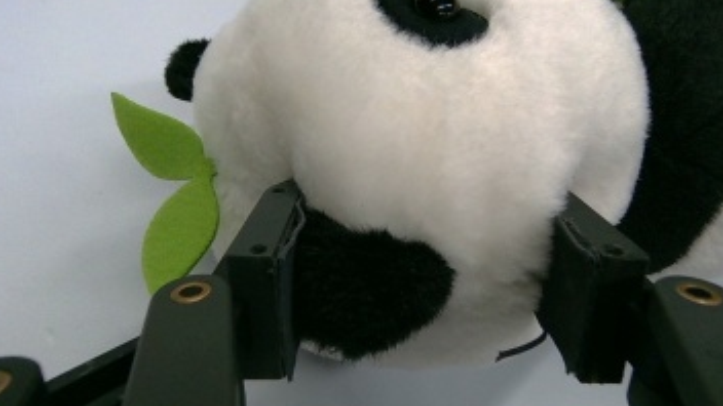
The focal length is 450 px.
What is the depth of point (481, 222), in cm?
8.5
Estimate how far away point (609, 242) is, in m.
0.075
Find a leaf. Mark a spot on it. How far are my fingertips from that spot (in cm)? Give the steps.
Where the fingertips would meet: at (414, 220), depth: about 11.4 cm
Leaf: at (181, 232), depth: about 11.9 cm
Ahead = object depth - fingertip depth = 11.9 - 11.4 = 0.5 cm
Right of the fingertips: about -6.1 cm
Down from the fingertips: about 0.4 cm
Distance = sqrt(ahead^2 + right^2 + down^2) = sqrt(0.5^2 + (-6.1)^2 + 0.4^2) = 6.1 cm
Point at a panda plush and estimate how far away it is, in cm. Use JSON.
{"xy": [428, 78], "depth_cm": 11.1}
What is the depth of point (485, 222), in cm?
8.5
